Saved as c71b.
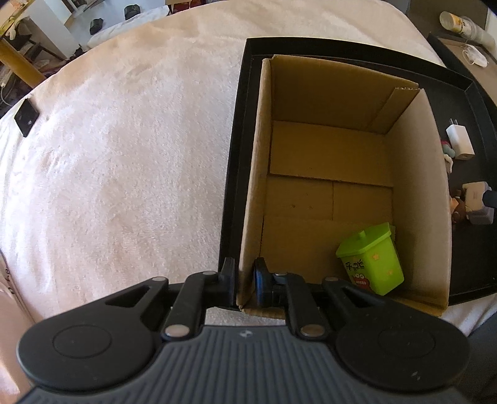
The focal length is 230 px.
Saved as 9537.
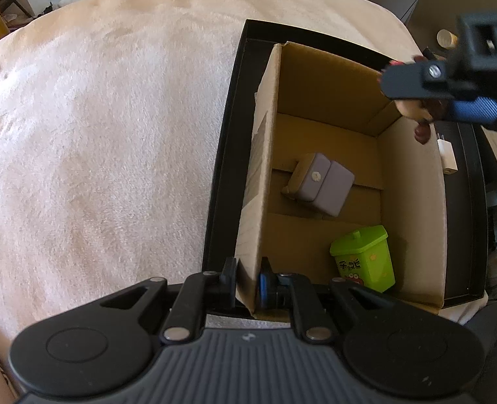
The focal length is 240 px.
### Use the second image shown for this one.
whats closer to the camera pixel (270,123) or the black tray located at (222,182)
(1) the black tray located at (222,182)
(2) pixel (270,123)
2

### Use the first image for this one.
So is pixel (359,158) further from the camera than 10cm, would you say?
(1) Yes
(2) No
1

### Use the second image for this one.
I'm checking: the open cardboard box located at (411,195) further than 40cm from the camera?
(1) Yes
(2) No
2

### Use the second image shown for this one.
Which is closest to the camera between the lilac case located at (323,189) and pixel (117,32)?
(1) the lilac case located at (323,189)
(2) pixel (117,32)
1

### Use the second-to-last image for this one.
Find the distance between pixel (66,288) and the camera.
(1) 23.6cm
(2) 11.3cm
1

